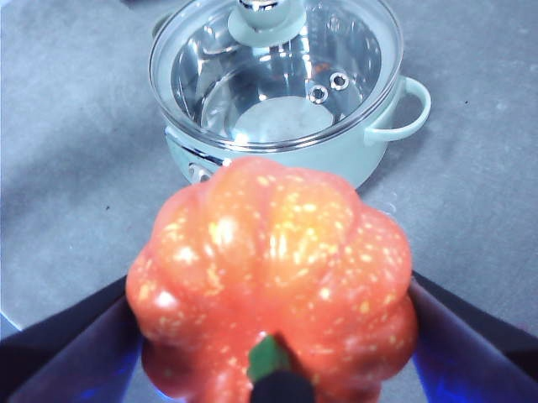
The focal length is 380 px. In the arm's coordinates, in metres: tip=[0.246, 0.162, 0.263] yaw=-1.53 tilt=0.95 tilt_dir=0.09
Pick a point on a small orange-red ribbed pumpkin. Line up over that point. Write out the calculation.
Small orange-red ribbed pumpkin: at (272, 285)
Spot straight below the gripper: (275, 273)
Gap right in the image: about 0.002 m
Gap up in the image: about -0.023 m
Image right, in the arm's axes = (cos(yaw), sin(yaw)) = (cos(-1.53), sin(-1.53)) = (0.041, -0.999)
Image up, in the arm's axes = (-sin(yaw), cos(yaw)) = (0.999, 0.041)
Move = gap right * image right + gap up * image up = 0.002 * (0.041, -0.999) + (-0.023) * (0.999, 0.041) = (-0.023, -0.003) m
Goal = tip + move = (0.246, 0.162) + (-0.023, -0.003) = (0.223, 0.159) m
Distance to move = sqrt((-0.023)^2 + (-0.003)^2) = 0.023 m
Lined up before moving (within 0.02 m)? 0.023 >= 0.02, so no
